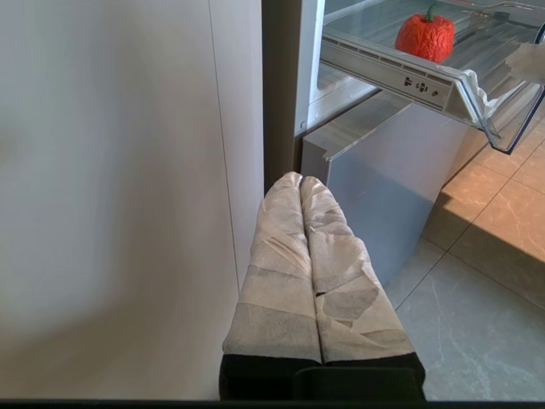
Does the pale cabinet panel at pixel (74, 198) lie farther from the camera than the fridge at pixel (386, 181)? No
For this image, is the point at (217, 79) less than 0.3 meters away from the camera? No
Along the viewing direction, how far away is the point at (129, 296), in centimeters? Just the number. 45.3
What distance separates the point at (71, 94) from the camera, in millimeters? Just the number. 281
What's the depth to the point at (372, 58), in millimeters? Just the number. 449
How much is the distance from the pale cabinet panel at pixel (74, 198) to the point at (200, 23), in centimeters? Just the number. 19.3
